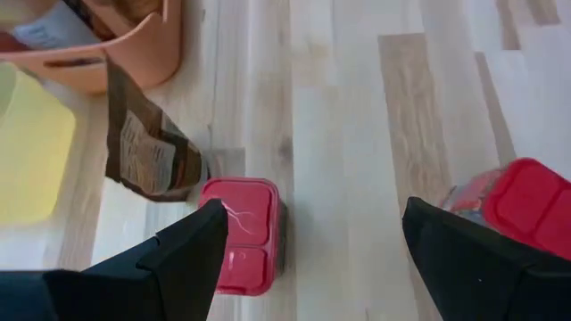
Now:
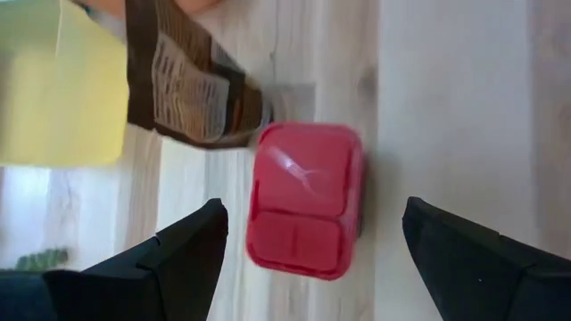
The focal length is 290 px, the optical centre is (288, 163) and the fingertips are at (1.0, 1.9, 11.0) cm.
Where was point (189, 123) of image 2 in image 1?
[143, 179]
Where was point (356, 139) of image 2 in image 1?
[274, 188]
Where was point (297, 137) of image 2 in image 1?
[232, 188]
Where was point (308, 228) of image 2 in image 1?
[240, 255]
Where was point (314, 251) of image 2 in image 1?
[244, 273]
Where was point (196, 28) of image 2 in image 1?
[151, 105]
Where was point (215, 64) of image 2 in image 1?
[164, 133]
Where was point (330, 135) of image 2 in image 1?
[257, 185]
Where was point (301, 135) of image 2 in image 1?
[235, 186]
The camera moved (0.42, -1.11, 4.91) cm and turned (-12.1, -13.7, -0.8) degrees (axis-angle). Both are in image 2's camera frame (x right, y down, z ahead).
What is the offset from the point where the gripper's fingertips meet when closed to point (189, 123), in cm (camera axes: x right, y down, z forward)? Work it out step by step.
Match in image 1: (143, 179)
Lens distortion: small
Without the rotation = (143, 179) rotated by (12.1, 13.7, 0.8) degrees = (221, 117)
Shift in x = 221 - 189 = 32 px
Pixels from centre = 221 - 288 = -67 px
Depth = (focal length · move right - pixels from centre · move ahead) / shift = (290 · 0.42 - (-67) · 4.91) / 32 = (121.8 - (-328.97)) / 32 = 450.77 / 32 = 14.1 cm
Right of the camera = (x - centre x) · depth / focal length = (189 - 288) · 14.1 / 290 = -4.8 cm
Down from the camera = (y - centre y) · depth / focal length = (123 - 163) · 14.1 / 290 = -1.9 cm
From the fingertips = (right, down, depth) - fingertips = (-4.8, -1.9, 14.1) - (1.0, 1.9, 11.0) = (-5.8, -3.8, 3.1) cm
Between the fingers? no
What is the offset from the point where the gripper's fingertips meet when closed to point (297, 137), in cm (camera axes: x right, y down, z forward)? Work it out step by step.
Match in image 1: (232, 188)
Lens distortion: small
Without the rotation = (232, 188) rotated by (12.1, 13.7, 0.8) degrees = (302, 126)
Shift in y = 126 - 137 = -11 px
Pixels from centre = 126 - 163 = -37 px
Depth = (focal length · move down - pixels from centre · move ahead) / shift = (290 · (-1.11) - (-37) · 4.91) / (-11) = (-321.9 - (-181.67)) / (-11) = -140.23 / (-11) = 12.7 cm
Right of the camera = (x - centre x) · depth / focal length = (297 - 288) · 12.7 / 290 = 0.4 cm
Down from the camera = (y - centre y) · depth / focal length = (137 - 163) · 12.7 / 290 = -1.1 cm
From the fingertips = (right, down, depth) - fingertips = (0.4, -1.1, 12.7) - (1.0, 1.9, 11.0) = (-0.6, -3.0, 1.7) cm
Between the fingers? no
